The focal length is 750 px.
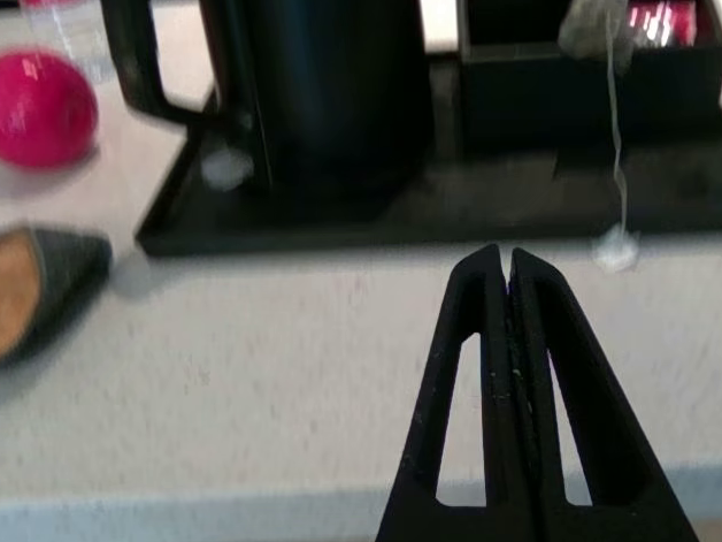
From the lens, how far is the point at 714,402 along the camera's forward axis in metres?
0.31

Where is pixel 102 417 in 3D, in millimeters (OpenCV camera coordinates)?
(-117, 67, 349)

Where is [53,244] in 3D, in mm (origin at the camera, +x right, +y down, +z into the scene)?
(-156, -13, 399)

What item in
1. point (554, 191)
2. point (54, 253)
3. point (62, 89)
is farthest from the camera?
point (62, 89)

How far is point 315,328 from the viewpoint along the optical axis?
1.236 feet

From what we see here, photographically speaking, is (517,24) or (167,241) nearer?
(167,241)

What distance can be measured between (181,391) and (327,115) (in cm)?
18.0

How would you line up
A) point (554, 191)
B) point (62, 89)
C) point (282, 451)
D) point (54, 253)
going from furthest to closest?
point (62, 89) → point (554, 191) → point (54, 253) → point (282, 451)

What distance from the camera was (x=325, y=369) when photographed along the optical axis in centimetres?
35.3

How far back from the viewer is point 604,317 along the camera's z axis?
1.168 ft

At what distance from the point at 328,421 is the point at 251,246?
133mm

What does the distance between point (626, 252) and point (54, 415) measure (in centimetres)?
29.6

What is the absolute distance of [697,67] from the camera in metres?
0.45

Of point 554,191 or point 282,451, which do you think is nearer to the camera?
point 282,451

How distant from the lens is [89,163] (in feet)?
1.77

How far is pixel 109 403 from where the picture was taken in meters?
0.36

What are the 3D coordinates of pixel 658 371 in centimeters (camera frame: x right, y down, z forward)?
(13.5, 4.5, 32.5)

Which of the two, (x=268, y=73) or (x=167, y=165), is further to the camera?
(x=167, y=165)

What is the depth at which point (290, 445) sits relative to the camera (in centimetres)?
32.1

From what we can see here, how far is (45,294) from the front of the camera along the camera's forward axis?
0.37 m

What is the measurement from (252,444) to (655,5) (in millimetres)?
409

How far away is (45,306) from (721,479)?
31.7 centimetres

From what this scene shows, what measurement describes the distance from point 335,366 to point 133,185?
229mm
